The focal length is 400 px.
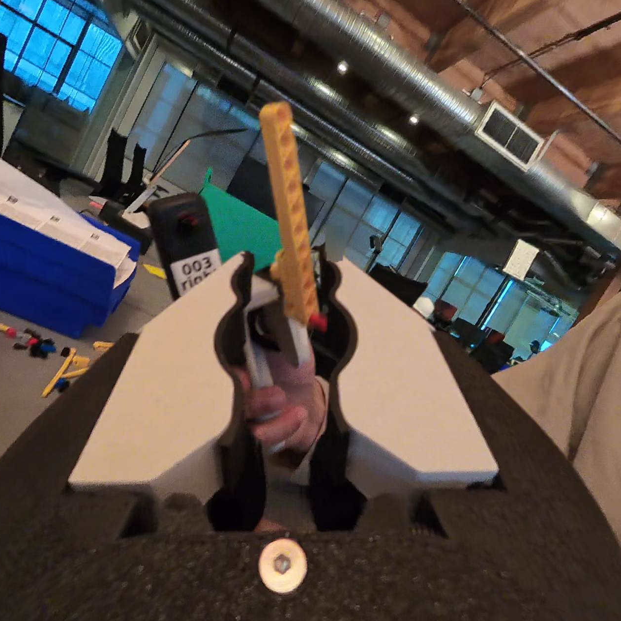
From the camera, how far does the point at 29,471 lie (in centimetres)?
6.4

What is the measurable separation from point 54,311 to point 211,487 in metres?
0.45

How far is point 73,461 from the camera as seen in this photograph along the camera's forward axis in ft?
0.21

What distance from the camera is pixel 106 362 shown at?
0.274ft

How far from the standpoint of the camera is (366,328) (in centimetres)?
9.7

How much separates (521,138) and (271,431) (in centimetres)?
438.1

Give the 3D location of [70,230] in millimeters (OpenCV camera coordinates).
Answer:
(-349, -119, 549)

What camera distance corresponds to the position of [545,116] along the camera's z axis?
397.4cm

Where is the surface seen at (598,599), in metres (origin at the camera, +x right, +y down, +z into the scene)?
(0.036, 0.036, 0.054)

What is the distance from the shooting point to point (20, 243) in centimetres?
39.8

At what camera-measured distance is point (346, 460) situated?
0.07 meters

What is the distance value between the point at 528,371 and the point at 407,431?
1.514ft

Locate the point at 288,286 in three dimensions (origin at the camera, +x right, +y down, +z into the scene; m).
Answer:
(-0.010, -0.011, 0.165)

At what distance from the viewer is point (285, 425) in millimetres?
272

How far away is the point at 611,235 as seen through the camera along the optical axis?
440.3 cm
